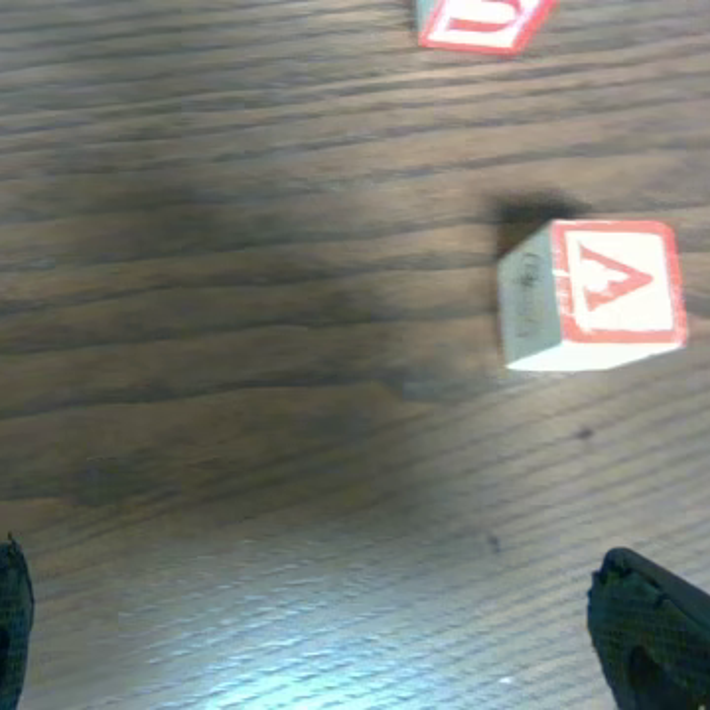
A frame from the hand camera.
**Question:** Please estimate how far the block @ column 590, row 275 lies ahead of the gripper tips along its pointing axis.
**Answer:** around 66 mm

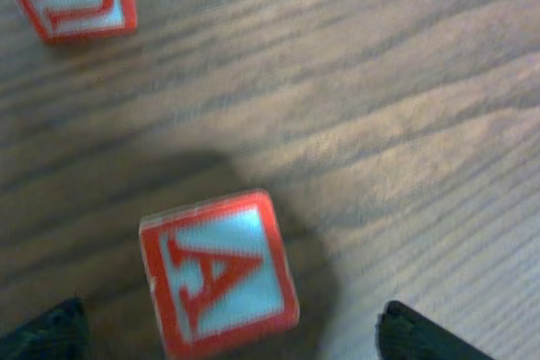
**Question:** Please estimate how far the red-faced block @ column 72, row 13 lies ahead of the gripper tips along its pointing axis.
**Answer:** around 43 mm

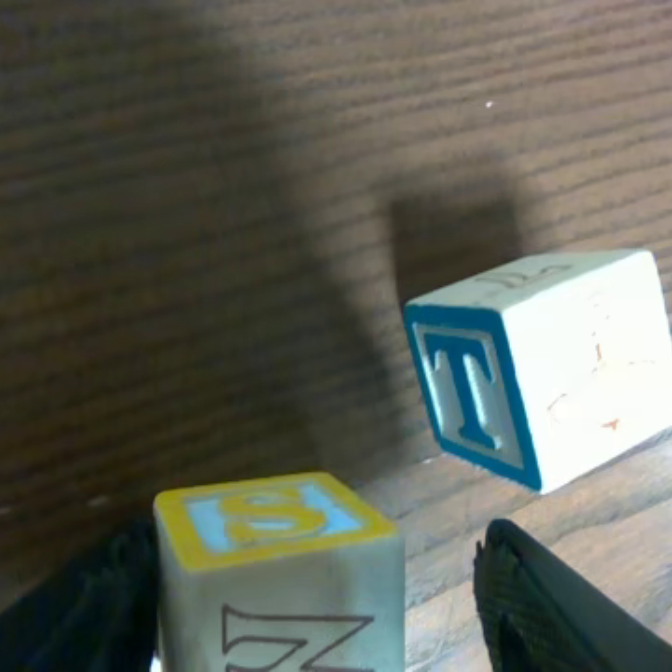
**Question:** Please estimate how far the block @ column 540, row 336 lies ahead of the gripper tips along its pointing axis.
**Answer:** around 10 mm

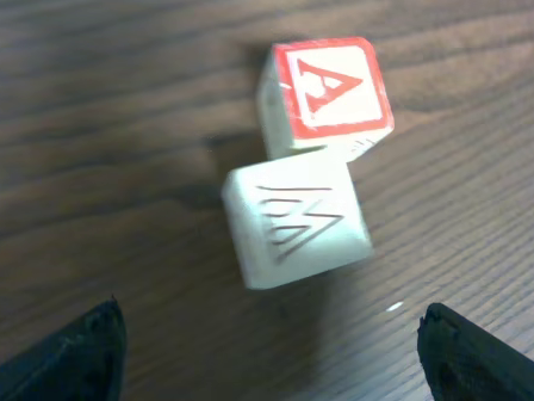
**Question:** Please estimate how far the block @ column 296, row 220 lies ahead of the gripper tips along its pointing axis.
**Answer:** around 13 mm

